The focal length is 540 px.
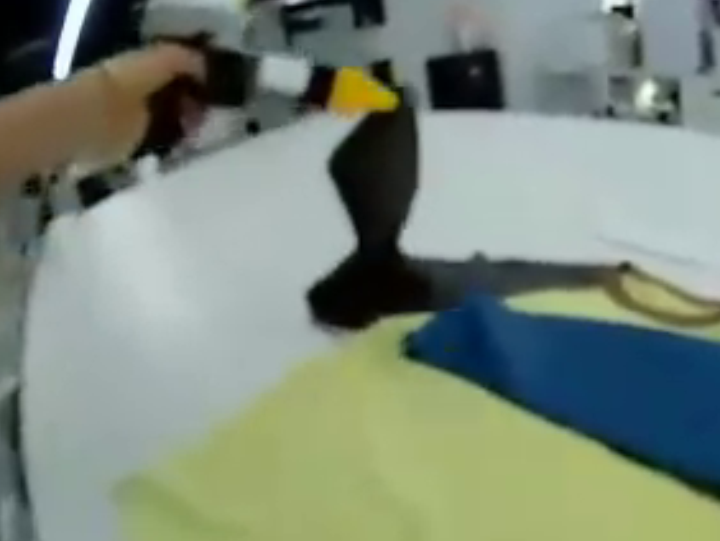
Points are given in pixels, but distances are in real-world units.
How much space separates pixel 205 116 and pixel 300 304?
8.95 inches

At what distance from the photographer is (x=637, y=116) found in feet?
8.64

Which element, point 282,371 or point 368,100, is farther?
point 282,371

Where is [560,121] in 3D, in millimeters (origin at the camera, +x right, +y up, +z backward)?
(437, 355, -1135)

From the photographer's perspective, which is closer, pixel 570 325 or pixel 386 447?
pixel 386 447

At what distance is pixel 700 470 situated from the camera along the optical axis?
21.5 cm

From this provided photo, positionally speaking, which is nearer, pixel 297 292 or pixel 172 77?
pixel 172 77

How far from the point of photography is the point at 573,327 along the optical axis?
1.207ft

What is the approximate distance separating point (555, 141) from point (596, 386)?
0.75 meters

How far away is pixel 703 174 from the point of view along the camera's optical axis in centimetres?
66.2

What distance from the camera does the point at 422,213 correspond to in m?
0.69

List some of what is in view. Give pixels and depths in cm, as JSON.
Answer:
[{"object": "blue sleeve", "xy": [652, 389], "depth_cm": 28.6}, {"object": "black sleeve", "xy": [371, 223], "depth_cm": 37.9}, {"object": "collar", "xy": [672, 299], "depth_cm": 37.2}]

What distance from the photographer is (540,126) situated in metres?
1.10

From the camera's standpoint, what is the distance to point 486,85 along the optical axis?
2.67 metres

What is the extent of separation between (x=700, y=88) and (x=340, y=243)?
2.13 metres

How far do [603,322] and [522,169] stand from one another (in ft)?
1.61

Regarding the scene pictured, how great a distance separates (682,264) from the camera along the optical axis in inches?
17.04

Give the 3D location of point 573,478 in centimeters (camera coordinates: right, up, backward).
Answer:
(10.8, -10.8, -24.7)
